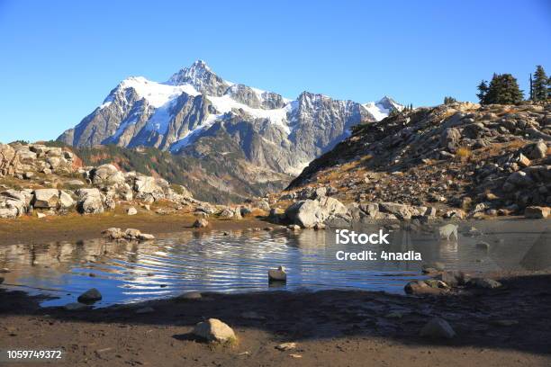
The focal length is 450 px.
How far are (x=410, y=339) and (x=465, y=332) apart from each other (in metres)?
1.63

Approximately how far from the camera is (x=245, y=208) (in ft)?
201

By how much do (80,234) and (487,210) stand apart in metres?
41.8

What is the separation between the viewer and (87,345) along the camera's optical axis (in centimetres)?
1090

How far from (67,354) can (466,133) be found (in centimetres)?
6871

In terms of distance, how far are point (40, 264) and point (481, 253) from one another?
951 inches

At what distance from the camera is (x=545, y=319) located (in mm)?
12586

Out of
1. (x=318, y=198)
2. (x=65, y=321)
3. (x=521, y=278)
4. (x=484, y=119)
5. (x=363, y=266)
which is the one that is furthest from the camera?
(x=484, y=119)

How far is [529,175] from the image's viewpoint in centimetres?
5125

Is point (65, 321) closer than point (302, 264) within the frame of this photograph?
Yes

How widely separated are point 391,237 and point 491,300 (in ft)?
74.0

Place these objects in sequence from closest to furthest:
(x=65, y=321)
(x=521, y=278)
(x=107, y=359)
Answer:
(x=107, y=359) → (x=65, y=321) → (x=521, y=278)

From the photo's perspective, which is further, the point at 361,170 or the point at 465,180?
the point at 361,170

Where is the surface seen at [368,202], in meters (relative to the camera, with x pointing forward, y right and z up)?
(59.12, 12.28, -2.55)

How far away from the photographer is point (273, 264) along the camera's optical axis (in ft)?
77.4

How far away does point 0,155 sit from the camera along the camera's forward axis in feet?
170

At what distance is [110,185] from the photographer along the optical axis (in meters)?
55.5

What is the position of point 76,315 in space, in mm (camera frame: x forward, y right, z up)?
(13477, -5963, -3962)

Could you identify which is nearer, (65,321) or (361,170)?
(65,321)

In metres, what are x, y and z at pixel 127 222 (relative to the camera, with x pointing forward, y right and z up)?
(46.72, -15.42, -4.08)

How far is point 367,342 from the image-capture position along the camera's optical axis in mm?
11156

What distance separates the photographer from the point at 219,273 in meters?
21.2

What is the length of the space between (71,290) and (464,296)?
14392 millimetres
